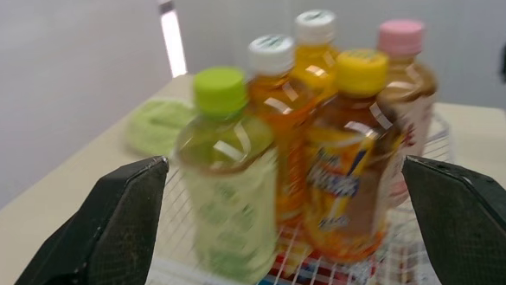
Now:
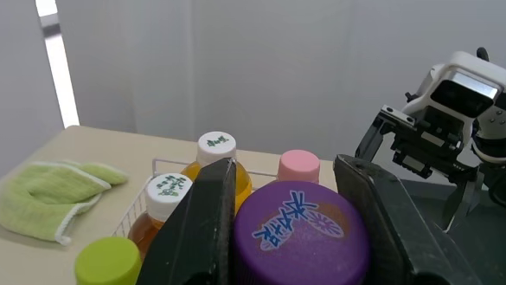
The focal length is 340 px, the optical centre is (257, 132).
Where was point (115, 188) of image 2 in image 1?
hidden
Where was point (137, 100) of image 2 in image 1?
[237, 51]
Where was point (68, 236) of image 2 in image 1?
hidden
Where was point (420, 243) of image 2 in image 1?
on the gripper
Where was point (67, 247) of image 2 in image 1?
hidden
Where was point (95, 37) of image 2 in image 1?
out of view
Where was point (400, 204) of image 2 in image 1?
on the gripper
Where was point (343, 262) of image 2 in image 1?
on the gripper
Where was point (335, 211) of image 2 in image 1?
on the gripper
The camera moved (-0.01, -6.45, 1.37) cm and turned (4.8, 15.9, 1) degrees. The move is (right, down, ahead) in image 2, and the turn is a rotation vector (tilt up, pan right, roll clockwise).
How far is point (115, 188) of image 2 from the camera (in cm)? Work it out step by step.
Match in image 1: hidden, so can't triangulate
Depth ~ 63.4 cm
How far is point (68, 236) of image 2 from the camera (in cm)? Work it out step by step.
Match in image 1: hidden, so can't triangulate
Depth ~ 52.6 cm
